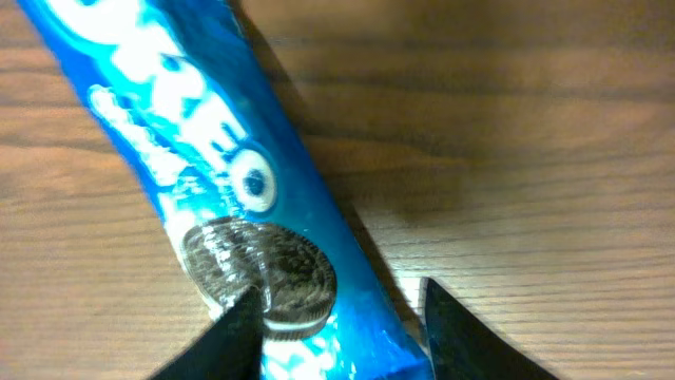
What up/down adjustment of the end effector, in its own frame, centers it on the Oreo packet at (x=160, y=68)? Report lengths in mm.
63 mm up.
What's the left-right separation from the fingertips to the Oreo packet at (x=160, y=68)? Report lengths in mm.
46 mm to the left.
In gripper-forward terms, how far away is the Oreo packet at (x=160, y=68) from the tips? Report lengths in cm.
2.2 cm.
